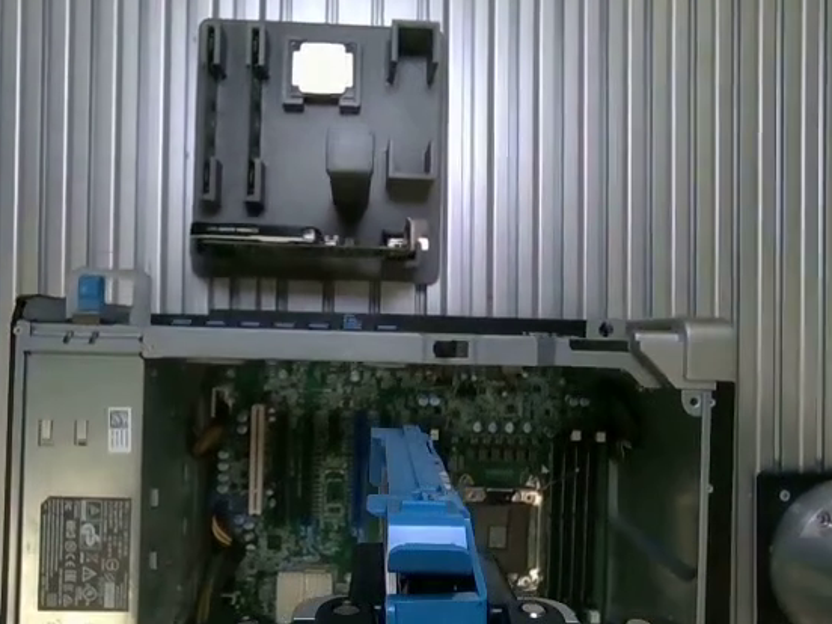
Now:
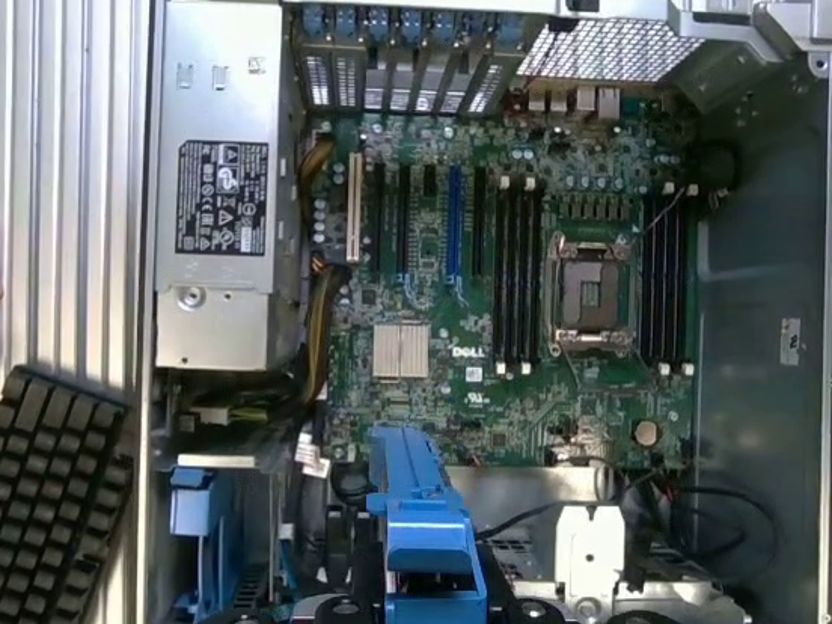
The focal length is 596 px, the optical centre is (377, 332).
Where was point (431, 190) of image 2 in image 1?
[337, 436]
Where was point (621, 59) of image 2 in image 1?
hidden
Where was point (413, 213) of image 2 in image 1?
[318, 458]
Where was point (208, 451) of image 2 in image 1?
out of view
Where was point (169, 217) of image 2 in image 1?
[31, 575]
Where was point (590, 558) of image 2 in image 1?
out of view
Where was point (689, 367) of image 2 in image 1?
[595, 613]
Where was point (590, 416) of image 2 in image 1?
out of view
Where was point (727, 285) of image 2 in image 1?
[631, 537]
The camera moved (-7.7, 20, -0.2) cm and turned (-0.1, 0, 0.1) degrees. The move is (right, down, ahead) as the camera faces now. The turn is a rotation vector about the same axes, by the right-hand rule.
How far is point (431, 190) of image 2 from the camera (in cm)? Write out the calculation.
Same point in image 1: (337, 436)
Lens distortion: small
With the camera's turn undone = (337, 436) rotated by (0.1, 0, -0.1) degrees = (337, 435)
Disparity in y = 435 - 190 = 245 px
Pixels from centre = 435 - 332 = 103 px
Depth = (focal length * move down - pixels from centre * move ahead) / disparity = (596 * 20 - 103 * (-0.2)) / 245 = (11920 - (-20.6)) / 245 = 11940.6 / 245 = 48.7 cm
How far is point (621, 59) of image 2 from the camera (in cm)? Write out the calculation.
Same point in image 1: hidden, so can't triangulate
Depth by eye: about 41.4 cm
